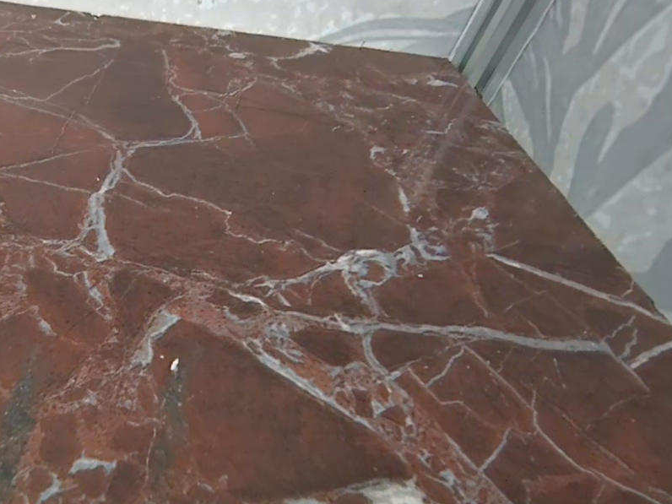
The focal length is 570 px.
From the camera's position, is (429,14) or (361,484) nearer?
(361,484)

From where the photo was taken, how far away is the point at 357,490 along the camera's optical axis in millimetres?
207

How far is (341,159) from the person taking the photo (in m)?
0.350

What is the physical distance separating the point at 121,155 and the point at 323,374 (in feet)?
0.468

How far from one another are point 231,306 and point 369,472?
76mm

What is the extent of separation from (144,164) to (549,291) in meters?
0.205

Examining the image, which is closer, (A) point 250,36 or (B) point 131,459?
(B) point 131,459

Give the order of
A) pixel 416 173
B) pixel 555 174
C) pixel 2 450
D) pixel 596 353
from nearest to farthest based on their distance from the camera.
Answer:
1. pixel 2 450
2. pixel 596 353
3. pixel 416 173
4. pixel 555 174

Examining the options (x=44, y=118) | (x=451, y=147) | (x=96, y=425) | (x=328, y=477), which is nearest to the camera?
(x=96, y=425)

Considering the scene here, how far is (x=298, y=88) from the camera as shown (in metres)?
0.391

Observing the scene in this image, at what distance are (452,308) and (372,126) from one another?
0.140m

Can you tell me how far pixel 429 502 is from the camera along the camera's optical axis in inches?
8.55

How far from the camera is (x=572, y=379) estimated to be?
29.1 cm

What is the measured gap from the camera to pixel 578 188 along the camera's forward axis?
476 millimetres

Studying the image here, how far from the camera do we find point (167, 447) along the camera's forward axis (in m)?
0.185

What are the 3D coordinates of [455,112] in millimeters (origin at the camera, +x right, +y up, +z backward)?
(72, 88, -439)

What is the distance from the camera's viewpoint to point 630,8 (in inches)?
17.83

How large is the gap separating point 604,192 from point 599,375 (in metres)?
0.189

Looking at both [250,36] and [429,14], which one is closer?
[250,36]

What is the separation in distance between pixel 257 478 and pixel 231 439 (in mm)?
15

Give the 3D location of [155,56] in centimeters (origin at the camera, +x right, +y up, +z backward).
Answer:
(-11.5, 12.0, -35.8)

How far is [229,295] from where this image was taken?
243mm

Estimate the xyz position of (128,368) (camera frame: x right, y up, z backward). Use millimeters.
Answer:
(-74, -40, -198)
